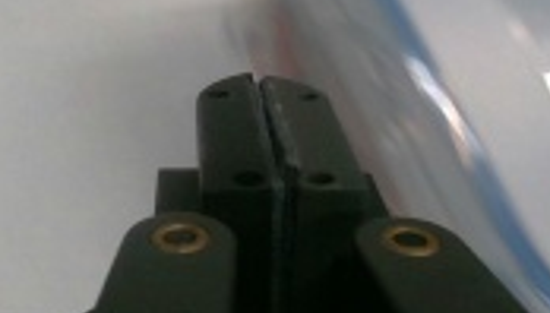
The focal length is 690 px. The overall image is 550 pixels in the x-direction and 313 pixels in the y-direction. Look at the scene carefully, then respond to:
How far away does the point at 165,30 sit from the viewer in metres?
0.183

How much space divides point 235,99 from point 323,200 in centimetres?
3.2

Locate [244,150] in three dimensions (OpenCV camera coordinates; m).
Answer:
(-0.004, -0.001, 0.093)

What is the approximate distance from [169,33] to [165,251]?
0.117 m

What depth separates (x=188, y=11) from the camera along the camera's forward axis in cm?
18.8

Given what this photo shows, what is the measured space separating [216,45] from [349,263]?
0.116m

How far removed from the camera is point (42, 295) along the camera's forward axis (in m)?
0.146

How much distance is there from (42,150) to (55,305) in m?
0.037

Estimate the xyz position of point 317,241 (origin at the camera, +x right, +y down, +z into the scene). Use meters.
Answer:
(0.005, 0.010, 0.085)

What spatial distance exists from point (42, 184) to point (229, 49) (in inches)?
2.54

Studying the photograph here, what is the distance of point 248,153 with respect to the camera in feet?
0.304

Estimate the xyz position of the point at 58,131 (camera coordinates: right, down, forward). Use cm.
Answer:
(-5.2, -0.6, 16.1)

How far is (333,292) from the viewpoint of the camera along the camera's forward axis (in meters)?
0.087

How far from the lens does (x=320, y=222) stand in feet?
0.278

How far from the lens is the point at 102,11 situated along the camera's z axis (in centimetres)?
17.9

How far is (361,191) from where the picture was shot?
0.279 feet

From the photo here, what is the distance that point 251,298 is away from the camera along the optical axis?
88mm
